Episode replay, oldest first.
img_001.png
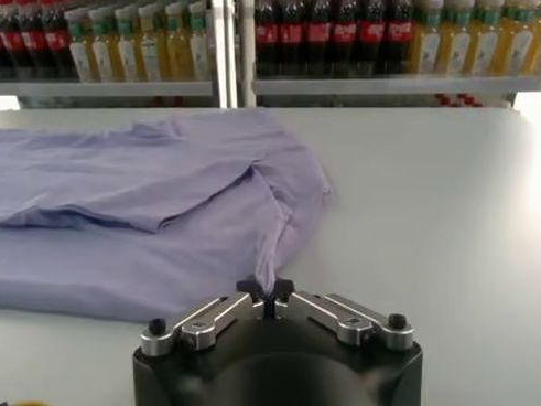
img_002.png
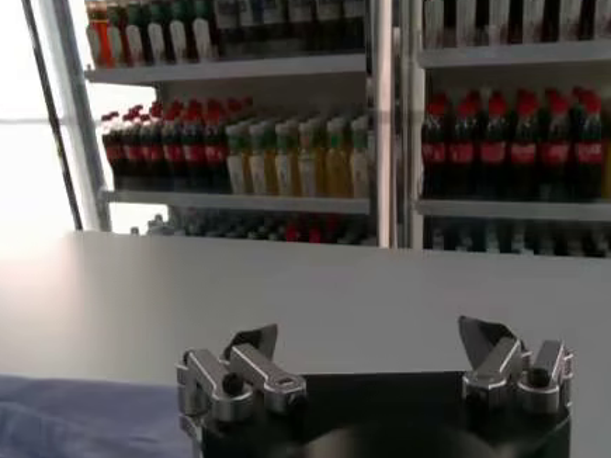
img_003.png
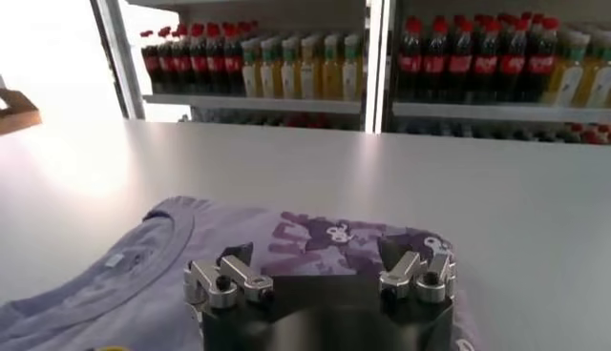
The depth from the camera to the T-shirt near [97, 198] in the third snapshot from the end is 311 millimetres.
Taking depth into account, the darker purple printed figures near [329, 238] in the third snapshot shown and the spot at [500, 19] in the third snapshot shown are 1093 millimetres apart.
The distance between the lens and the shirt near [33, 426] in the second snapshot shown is 370 millimetres.
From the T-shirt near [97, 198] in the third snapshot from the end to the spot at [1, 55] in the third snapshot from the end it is 1066 millimetres.
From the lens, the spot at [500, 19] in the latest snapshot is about 1003 millimetres away.
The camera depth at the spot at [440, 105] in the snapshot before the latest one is 1089 millimetres.
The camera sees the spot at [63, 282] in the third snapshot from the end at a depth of 233 millimetres.
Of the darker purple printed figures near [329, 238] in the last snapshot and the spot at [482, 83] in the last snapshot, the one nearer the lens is the darker purple printed figures near [329, 238] in the last snapshot.
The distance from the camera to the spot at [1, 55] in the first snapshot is 1036 millimetres.
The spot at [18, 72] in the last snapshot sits 2211 millimetres from the camera.
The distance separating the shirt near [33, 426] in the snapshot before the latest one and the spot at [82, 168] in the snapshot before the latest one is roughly 2134 millimetres.
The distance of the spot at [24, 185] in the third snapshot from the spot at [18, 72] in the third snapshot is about 2580 millimetres.
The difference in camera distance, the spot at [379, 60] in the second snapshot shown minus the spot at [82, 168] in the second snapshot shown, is -1319 millimetres.
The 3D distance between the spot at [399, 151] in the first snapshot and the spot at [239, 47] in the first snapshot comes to 673 millimetres.
